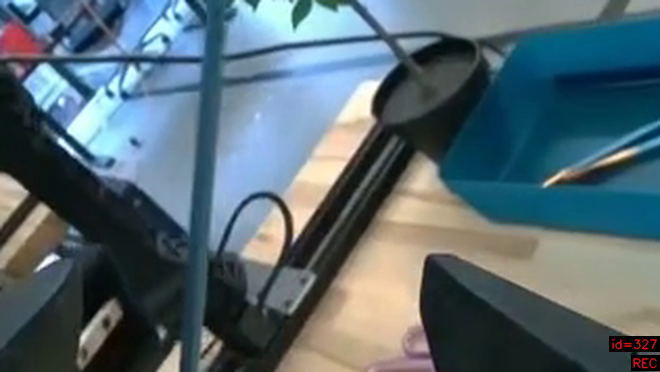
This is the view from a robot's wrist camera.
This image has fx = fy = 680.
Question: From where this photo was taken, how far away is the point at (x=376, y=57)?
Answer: ~2995 mm

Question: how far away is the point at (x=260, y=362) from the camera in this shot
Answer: ~694 mm

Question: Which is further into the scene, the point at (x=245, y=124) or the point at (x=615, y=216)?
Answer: the point at (x=245, y=124)

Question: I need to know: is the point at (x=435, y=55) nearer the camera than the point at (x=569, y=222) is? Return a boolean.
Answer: false

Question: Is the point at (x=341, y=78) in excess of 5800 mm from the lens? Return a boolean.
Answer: false

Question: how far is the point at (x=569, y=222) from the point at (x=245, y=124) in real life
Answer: ~2858 mm

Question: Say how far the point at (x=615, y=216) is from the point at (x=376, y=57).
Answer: ~2514 mm

